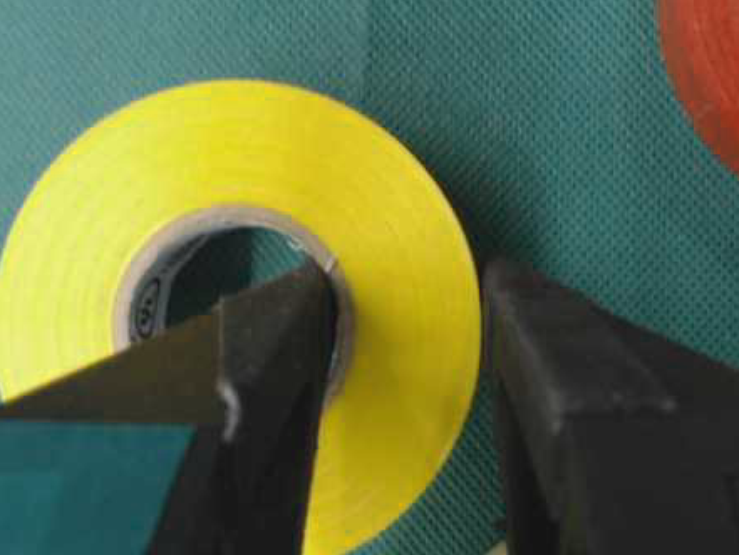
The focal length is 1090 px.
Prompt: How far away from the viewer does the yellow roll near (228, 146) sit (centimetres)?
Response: 15.0cm, roughly.

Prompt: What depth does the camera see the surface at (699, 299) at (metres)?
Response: The camera is 0.174m from the surface at (699, 299).

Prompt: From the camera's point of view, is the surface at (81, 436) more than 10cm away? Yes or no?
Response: no

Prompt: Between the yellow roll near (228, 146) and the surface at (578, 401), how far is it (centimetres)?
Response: About 7.3cm, straight-line.

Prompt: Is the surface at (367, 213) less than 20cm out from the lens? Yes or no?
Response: yes

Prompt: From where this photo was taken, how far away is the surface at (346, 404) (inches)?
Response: It's 5.9in away.

